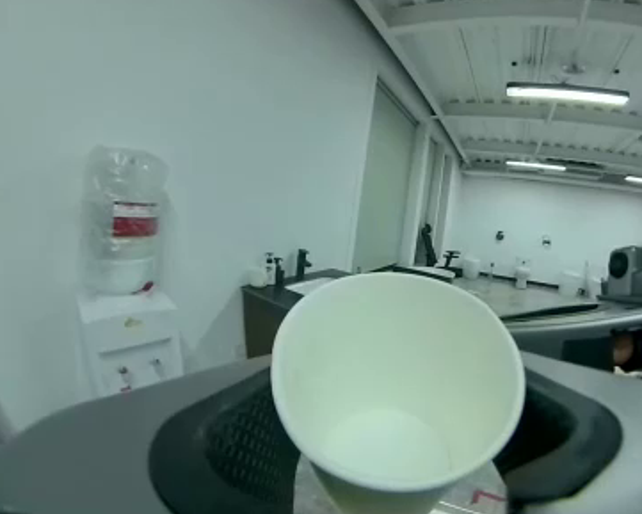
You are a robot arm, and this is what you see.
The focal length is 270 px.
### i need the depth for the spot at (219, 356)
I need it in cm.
138.9 centimetres.

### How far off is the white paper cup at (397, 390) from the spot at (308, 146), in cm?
167.7 centimetres.

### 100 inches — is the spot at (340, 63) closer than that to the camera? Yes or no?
Yes.

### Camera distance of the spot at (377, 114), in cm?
243.5 centimetres.

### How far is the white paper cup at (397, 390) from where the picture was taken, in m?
0.083 metres.

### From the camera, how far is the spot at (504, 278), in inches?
177.4 inches.

